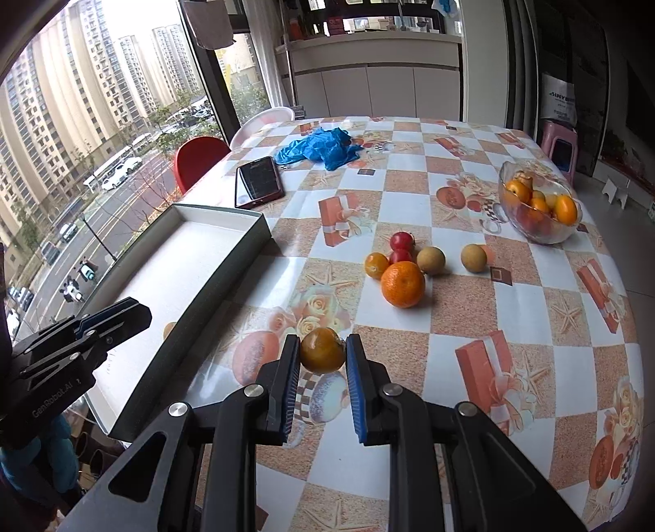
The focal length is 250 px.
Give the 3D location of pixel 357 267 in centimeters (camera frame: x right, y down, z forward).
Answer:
(3.6, -1.2, 24.5)

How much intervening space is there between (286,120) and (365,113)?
56.9 centimetres

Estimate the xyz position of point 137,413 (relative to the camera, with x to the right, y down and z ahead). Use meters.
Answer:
(-0.170, 0.123, 0.162)

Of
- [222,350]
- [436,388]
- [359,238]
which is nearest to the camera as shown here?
[436,388]

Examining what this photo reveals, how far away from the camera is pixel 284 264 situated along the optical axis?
26.6 centimetres

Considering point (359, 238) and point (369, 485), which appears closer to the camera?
point (369, 485)

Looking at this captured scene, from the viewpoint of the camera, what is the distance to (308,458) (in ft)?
0.476

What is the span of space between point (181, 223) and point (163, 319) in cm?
19.5

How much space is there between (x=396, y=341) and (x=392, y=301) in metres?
0.033

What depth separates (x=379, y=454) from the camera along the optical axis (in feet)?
0.454

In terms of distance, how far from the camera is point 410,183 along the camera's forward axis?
0.322 m

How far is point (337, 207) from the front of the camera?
31.1 centimetres

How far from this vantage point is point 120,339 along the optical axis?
120 millimetres

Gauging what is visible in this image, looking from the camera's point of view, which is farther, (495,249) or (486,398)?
(495,249)

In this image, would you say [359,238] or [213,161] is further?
[213,161]

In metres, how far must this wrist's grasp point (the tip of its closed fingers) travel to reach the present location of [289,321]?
0.097

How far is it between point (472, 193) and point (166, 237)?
1.540 feet

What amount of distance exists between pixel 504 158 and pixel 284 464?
21.97 inches

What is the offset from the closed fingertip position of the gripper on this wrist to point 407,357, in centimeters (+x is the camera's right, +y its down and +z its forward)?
(6.5, 2.3, 5.1)

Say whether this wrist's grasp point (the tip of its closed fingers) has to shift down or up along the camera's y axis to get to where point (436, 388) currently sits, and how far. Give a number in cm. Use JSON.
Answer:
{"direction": "down", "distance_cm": 4.3}

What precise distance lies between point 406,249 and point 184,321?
0.717ft

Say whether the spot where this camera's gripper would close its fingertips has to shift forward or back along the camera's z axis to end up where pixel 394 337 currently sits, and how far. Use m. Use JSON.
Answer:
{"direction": "forward", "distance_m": 0.064}

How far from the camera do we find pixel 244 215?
290 millimetres

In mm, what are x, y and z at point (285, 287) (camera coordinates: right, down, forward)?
(-35, 7, 245)

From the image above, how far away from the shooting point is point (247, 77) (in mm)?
1305

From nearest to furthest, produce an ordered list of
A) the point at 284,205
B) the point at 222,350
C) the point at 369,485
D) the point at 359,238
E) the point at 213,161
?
the point at 369,485, the point at 222,350, the point at 359,238, the point at 284,205, the point at 213,161

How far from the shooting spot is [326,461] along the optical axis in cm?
14.2
